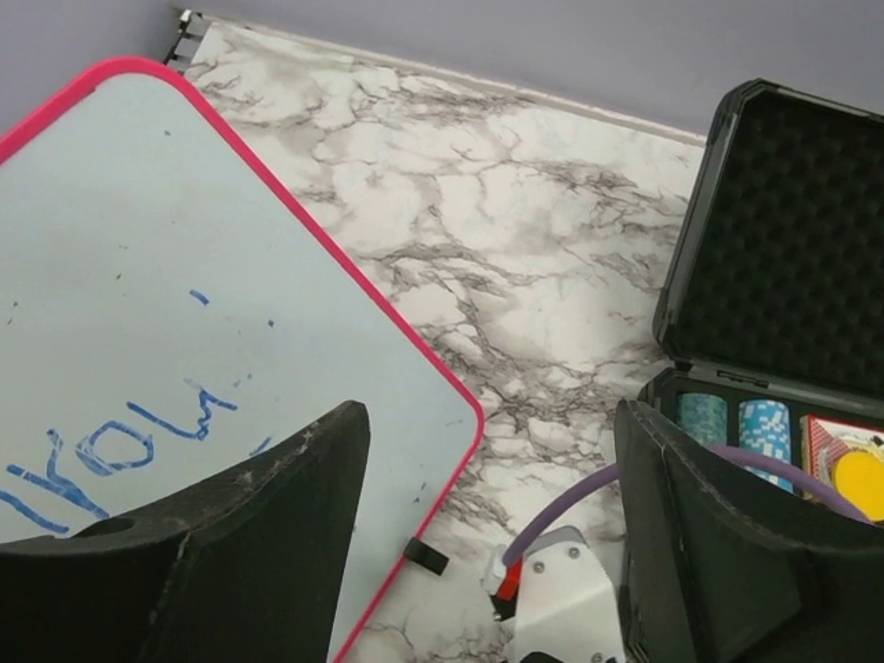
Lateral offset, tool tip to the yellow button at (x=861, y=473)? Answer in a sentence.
Laterally, the yellow button at (x=861, y=473) lies away from the gripper tips by 25.6 centimeters to the right.
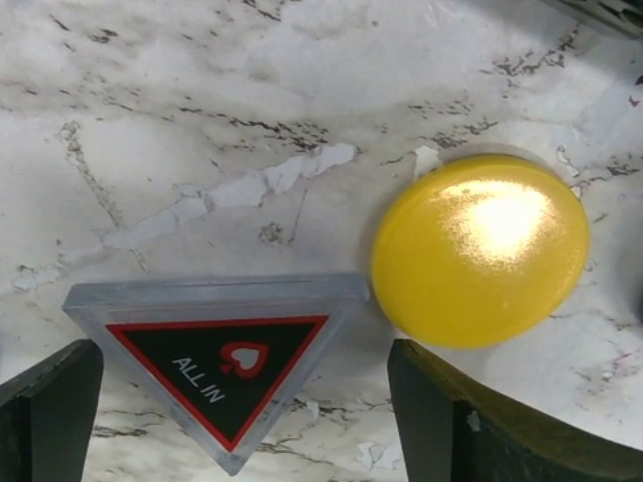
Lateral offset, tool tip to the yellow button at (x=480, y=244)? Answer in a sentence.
Laterally, the yellow button at (x=480, y=244) lies away from the gripper tips by 5.4 centimeters to the right.
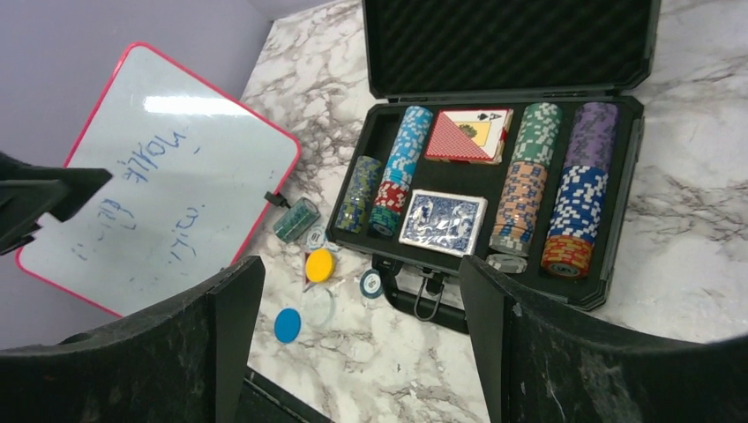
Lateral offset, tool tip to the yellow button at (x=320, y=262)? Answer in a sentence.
Laterally, the yellow button at (x=320, y=262) lies away from the gripper tips by 7.5 centimeters to the left.
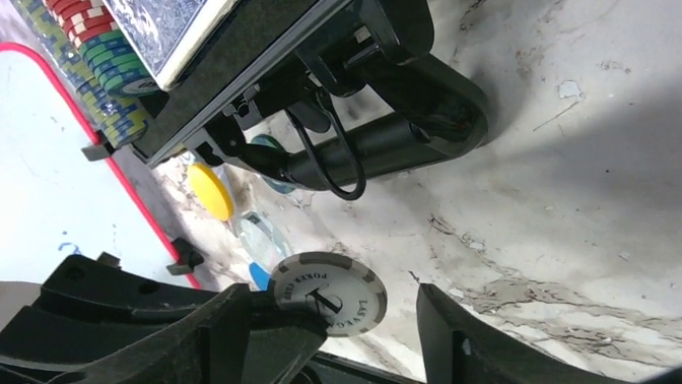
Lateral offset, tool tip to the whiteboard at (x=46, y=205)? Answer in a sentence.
Laterally, the whiteboard at (x=46, y=205) lies away from the gripper tips by 30.4 centimeters to the left.
